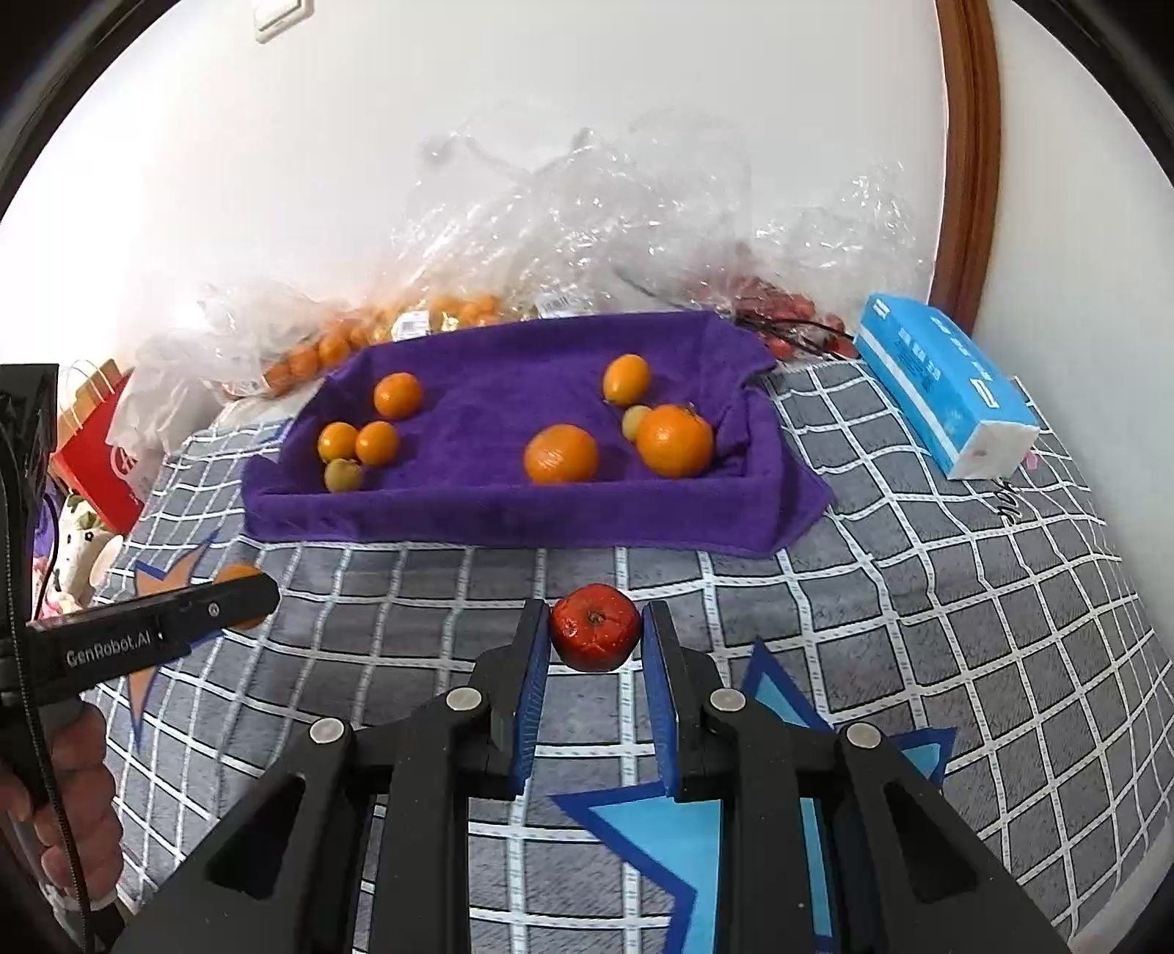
First claim: the blue tissue pack is closer to the camera than the small red fruit at (595, 635). Second claim: the small red fruit at (595, 635) is closer to the camera than the blue tissue pack. Which should be accepted, the second claim or the first claim?
Answer: the second claim
To move the blue tissue pack away from the middle of the image, do I slide it left or right?
Answer: right
For someone facing the lens head-on, which arm, left or right, would have to reach across their body to touch the blue tissue pack?
Answer: right
If the small red fruit at (595, 635) gets picked up only if it is not closer to the camera than the blue tissue pack, does the small red fruit at (595, 635) get picked up?
Answer: no
Compared with the blue tissue pack, does the small red fruit at (595, 635) have more room between it and the photo's bottom edge?
Answer: no
